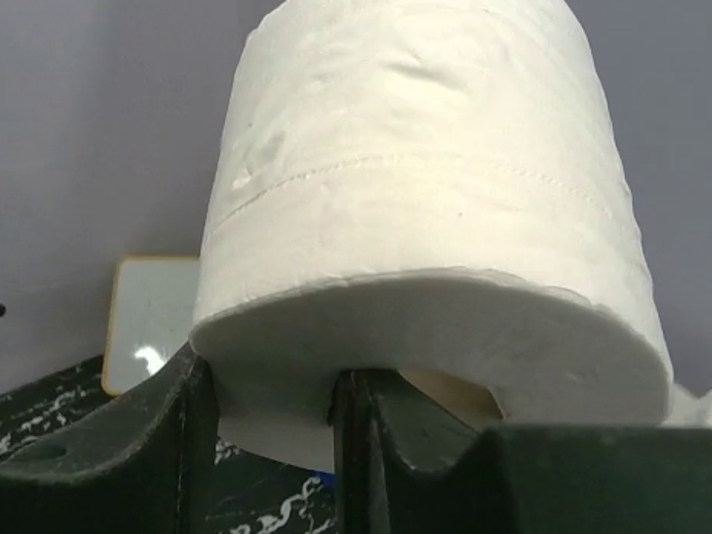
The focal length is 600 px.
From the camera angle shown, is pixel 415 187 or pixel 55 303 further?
pixel 55 303

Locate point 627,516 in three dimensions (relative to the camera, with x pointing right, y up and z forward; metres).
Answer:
(0.014, -0.013, 0.033)

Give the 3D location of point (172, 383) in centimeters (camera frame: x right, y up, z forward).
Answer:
(-3.1, -2.0, 10.0)

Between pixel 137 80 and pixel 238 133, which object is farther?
pixel 137 80

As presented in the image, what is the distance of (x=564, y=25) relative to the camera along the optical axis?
0.466 feet

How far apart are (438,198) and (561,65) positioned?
0.179ft

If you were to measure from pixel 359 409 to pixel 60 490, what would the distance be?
5.7cm

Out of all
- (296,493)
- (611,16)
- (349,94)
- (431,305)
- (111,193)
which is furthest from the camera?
(111,193)

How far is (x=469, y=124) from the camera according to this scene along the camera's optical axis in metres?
0.109

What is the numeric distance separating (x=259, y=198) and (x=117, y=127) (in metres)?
0.771

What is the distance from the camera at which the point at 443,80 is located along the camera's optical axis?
0.377 feet

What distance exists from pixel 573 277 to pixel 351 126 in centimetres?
4.7

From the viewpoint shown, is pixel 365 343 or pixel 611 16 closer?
pixel 365 343

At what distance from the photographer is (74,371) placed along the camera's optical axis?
89.9 centimetres

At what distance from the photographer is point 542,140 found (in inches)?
4.44

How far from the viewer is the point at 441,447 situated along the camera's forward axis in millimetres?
76

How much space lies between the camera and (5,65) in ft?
2.228

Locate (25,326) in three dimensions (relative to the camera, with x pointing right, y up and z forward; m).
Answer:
(-0.492, -0.089, 0.859)

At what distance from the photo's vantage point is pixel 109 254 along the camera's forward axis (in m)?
0.889

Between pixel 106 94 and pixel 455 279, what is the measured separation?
2.602 ft

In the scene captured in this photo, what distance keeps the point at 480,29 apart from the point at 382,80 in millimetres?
24

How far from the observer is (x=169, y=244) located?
947 millimetres

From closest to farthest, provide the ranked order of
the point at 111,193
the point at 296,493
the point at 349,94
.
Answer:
the point at 349,94, the point at 296,493, the point at 111,193
